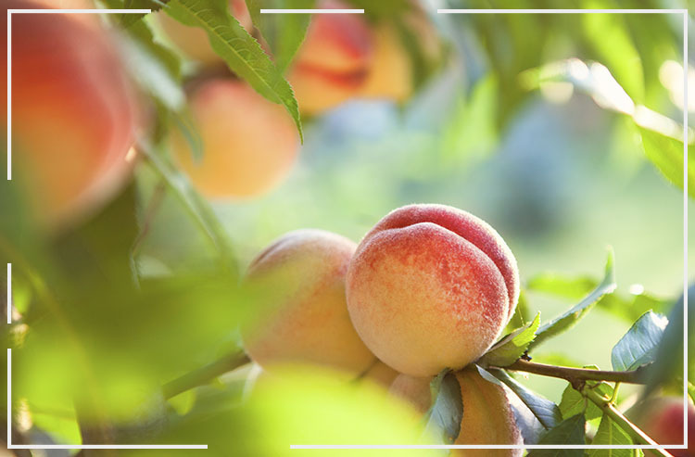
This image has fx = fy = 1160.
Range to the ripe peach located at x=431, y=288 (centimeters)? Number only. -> 48.0
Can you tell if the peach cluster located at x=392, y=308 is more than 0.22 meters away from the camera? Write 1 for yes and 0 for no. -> 1
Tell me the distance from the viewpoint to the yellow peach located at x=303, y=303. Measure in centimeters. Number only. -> 53.4
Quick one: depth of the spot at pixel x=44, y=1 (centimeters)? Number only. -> 40.3
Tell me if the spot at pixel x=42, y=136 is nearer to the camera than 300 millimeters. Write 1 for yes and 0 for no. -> 0
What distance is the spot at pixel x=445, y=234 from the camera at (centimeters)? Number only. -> 49.1
